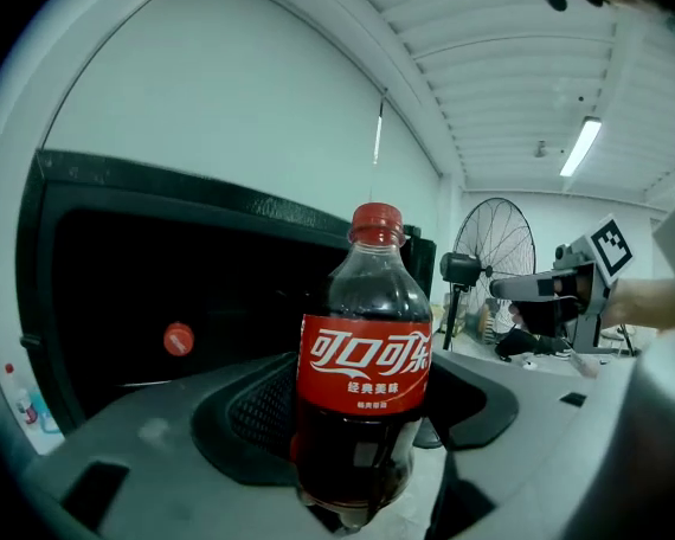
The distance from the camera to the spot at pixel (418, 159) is 1.74 meters.
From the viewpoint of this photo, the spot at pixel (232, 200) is 0.11 meters away.
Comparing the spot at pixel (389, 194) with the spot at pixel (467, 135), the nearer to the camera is the spot at pixel (389, 194).
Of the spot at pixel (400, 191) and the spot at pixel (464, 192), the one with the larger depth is the spot at pixel (464, 192).
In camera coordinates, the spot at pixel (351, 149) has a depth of 1.02 meters.
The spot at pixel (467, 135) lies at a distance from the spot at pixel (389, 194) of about 1.66 meters.
